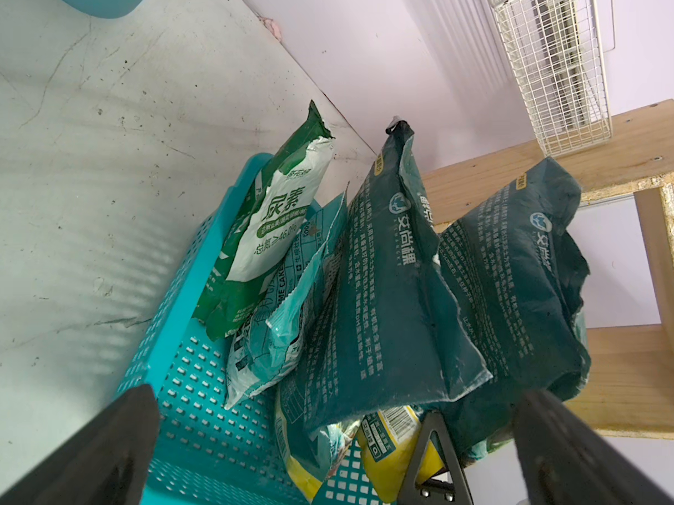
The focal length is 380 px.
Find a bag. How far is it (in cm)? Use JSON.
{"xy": [270, 217], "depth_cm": 28.0}
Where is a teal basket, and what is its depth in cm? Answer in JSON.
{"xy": [207, 446], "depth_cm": 34.3}
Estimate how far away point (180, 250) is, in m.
0.372
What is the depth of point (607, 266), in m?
0.821
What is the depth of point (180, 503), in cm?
21.9
